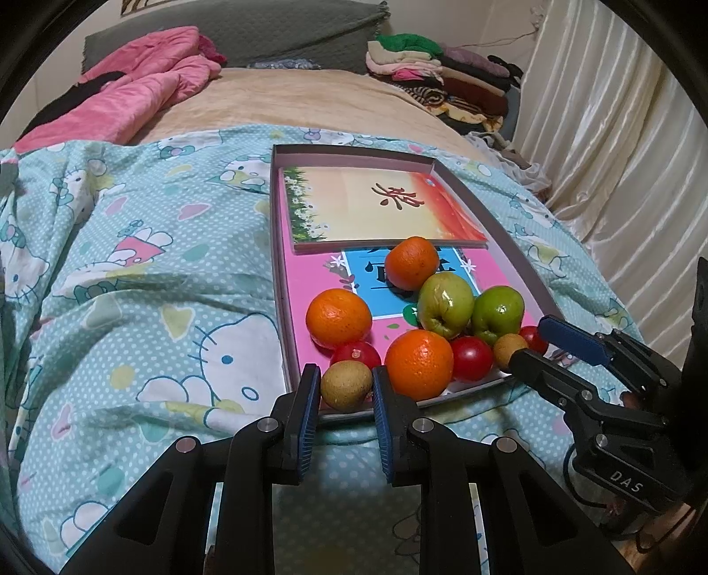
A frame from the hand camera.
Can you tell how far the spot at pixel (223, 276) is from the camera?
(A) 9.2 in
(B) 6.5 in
B

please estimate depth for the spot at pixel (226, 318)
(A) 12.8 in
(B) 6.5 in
B

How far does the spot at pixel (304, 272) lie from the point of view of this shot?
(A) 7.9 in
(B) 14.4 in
A

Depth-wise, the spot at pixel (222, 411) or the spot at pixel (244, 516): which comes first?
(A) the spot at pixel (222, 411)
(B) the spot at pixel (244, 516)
B

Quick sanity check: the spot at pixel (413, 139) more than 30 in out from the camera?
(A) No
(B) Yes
A

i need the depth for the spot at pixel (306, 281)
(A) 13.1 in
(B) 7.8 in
B

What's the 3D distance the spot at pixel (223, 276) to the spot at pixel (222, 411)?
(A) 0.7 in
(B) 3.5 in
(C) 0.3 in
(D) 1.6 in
B

